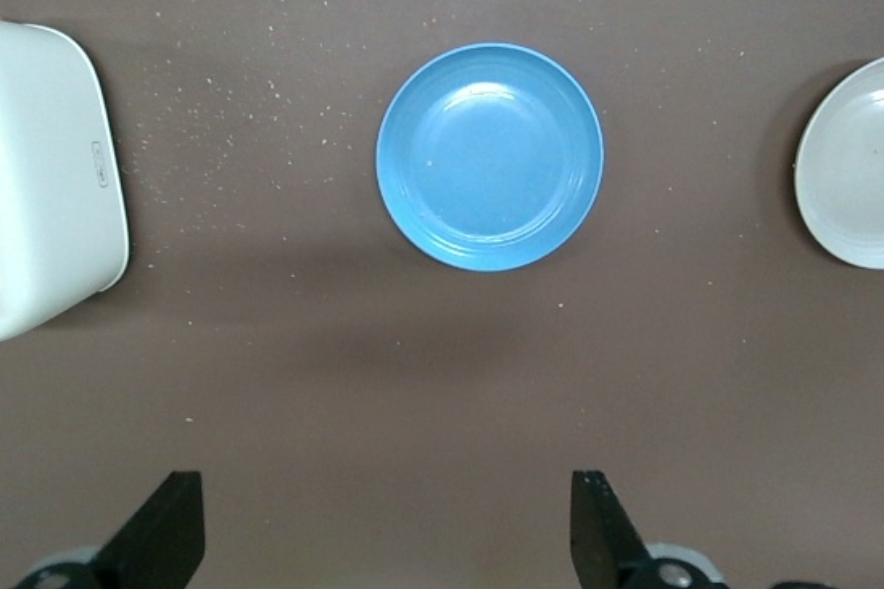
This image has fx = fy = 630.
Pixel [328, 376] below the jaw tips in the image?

No.

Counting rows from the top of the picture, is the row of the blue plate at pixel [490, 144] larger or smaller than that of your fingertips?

The row number is smaller for the blue plate at pixel [490, 144].

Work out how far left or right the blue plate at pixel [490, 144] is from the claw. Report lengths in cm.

Something like 6.4 centimetres right.

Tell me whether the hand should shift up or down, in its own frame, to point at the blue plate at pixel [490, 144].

Move the gripper up.

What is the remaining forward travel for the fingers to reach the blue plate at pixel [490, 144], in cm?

That'd be 40.6 centimetres.

